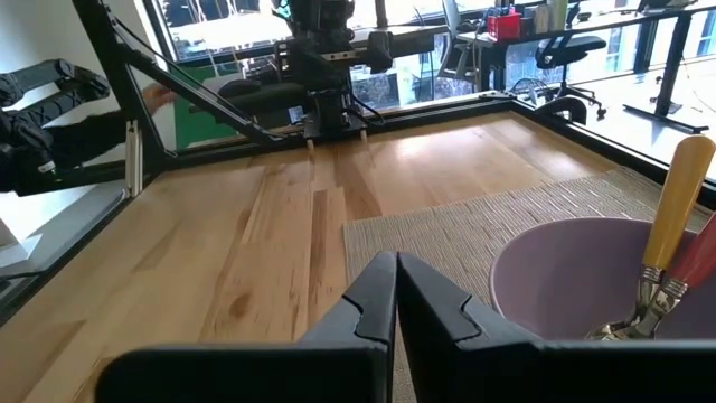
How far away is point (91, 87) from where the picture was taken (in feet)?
2.346

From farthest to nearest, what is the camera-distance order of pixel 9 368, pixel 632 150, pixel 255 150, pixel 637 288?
pixel 255 150 > pixel 632 150 > pixel 9 368 > pixel 637 288

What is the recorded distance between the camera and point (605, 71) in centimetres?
337.1

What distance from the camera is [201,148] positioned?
75.2cm

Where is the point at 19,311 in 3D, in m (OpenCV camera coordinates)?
(-0.367, 0.116, 0.385)

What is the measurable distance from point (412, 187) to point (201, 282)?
288 millimetres

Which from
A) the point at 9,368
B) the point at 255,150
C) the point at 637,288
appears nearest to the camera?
the point at 637,288

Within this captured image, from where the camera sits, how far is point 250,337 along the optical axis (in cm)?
29.8

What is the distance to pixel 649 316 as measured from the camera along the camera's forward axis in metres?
0.216

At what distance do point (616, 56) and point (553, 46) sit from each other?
0.846 meters

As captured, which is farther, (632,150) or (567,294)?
(632,150)

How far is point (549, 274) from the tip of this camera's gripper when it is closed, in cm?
18.6

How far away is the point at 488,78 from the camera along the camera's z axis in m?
2.982

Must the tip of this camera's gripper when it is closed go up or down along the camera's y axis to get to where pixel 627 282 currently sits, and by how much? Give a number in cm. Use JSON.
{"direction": "down", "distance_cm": 3.4}

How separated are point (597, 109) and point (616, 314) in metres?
3.594

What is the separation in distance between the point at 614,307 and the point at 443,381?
23.1 centimetres

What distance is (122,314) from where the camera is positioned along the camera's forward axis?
0.353m

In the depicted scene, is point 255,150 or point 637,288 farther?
point 255,150

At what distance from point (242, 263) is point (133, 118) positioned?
1.462 ft

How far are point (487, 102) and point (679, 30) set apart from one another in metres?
2.952

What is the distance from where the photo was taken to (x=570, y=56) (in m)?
3.005

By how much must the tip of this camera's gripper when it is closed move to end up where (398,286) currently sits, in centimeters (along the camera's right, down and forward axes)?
(-0.2, 0.2, -2.1)

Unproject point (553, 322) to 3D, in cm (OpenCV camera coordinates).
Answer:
(12.7, 8.0, 24.2)

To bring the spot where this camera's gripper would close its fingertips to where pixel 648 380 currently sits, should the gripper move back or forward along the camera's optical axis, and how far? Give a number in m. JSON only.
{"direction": "back", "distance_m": 0.073}

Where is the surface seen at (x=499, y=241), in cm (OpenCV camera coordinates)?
(13.7, 3.9, 36.8)

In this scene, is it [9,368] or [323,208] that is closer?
[9,368]

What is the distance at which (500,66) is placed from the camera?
291.4 centimetres
